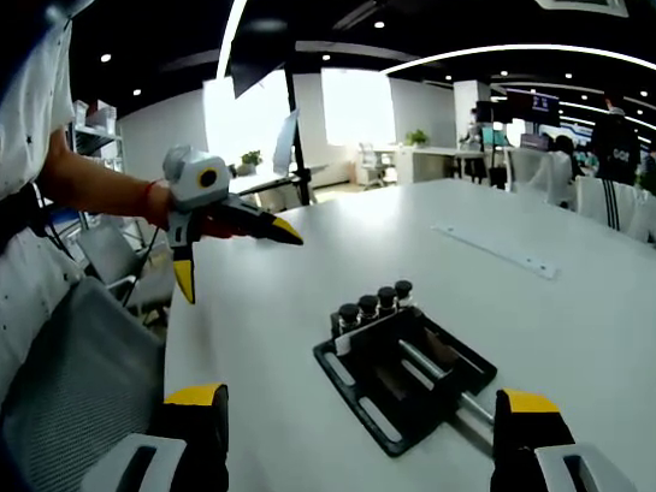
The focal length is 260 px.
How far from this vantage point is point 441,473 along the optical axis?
4.71 inches

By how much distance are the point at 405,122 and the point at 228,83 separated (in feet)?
12.50

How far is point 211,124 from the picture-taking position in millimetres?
3572

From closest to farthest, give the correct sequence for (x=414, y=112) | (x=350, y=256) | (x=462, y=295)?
(x=462, y=295), (x=350, y=256), (x=414, y=112)

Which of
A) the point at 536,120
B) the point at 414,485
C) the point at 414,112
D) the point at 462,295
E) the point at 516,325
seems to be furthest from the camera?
the point at 414,112

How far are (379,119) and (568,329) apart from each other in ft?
18.21

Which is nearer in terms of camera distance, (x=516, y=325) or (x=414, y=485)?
(x=414, y=485)

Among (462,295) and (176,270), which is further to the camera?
(462,295)

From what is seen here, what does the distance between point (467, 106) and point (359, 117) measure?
2.77 metres

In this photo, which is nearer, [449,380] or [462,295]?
[449,380]

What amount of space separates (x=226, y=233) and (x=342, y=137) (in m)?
4.91

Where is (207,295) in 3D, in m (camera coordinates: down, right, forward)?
(0.084, -0.220, 0.421)

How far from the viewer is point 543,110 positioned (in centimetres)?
166.8

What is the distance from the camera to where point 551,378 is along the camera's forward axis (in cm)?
15.9

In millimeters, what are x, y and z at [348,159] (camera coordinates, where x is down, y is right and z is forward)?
(-1751, 380, 4933)

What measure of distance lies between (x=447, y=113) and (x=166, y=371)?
23.582 feet

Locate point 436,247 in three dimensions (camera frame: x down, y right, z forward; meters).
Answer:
(0.000, 0.212, 0.470)

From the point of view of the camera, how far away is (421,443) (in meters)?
0.15

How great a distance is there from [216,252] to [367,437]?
0.57 metres

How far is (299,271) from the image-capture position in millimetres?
454

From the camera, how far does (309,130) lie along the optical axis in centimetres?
445.8

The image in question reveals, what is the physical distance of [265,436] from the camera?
17.6 cm

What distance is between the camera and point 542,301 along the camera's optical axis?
268mm
